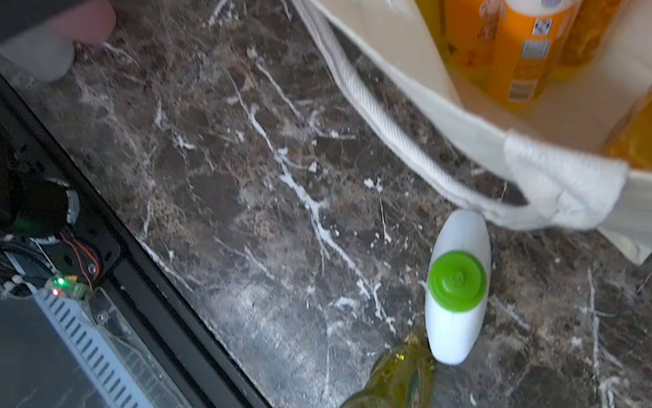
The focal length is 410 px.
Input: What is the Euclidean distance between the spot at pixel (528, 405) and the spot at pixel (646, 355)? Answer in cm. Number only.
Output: 10.8
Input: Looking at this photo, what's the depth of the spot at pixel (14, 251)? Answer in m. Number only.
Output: 0.504
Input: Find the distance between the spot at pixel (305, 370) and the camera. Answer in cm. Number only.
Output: 39.5
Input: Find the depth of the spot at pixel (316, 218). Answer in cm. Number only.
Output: 42.5
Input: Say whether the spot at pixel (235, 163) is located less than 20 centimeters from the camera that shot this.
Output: No
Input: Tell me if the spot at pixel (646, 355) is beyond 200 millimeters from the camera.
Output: Yes
